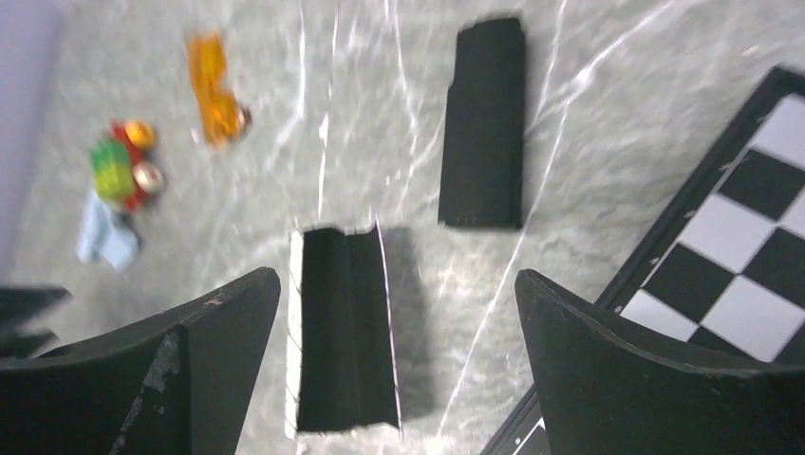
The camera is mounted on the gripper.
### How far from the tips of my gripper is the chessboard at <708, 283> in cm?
20.4cm

